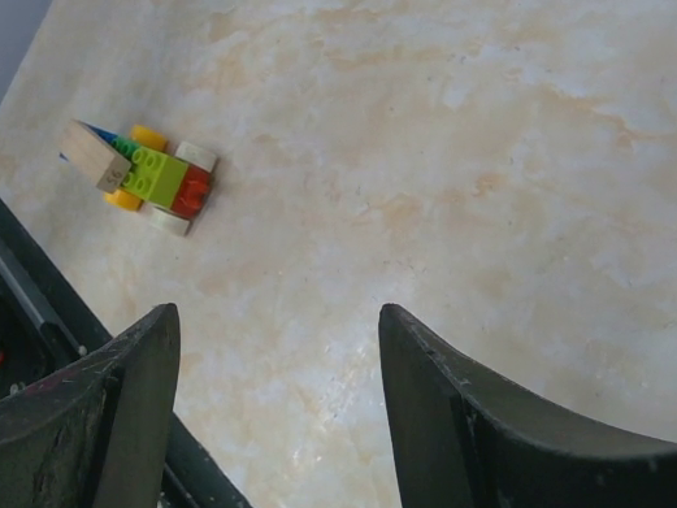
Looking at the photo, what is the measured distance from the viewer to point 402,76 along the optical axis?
320 millimetres

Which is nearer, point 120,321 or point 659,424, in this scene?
point 659,424

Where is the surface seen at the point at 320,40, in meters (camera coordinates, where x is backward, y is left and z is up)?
(-0.362, 0.012, 0.139)

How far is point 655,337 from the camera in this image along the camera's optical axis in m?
0.23

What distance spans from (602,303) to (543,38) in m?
0.13

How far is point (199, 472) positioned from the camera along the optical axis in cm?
33.5

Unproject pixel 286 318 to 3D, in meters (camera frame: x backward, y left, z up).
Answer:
(-0.322, 0.030, -0.037)

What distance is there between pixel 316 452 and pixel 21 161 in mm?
459

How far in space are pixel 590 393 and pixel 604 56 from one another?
150 mm

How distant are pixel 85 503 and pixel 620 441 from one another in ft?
0.23

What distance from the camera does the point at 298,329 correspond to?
31.6cm

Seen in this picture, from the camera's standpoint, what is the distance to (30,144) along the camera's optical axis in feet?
1.81

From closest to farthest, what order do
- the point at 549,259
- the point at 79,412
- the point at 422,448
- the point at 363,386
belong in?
1. the point at 79,412
2. the point at 422,448
3. the point at 549,259
4. the point at 363,386

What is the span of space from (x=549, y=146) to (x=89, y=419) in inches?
9.49

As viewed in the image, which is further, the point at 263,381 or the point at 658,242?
the point at 263,381

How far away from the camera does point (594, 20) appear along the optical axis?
0.27 meters

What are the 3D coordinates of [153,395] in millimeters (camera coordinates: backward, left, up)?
(-114, 38, -29)

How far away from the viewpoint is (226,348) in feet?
1.12

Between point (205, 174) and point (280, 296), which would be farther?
point (205, 174)

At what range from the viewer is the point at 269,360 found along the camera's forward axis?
321 mm

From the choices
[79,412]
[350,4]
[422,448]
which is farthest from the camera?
[350,4]

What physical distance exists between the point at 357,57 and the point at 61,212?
30.9cm

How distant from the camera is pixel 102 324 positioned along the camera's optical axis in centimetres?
42.2
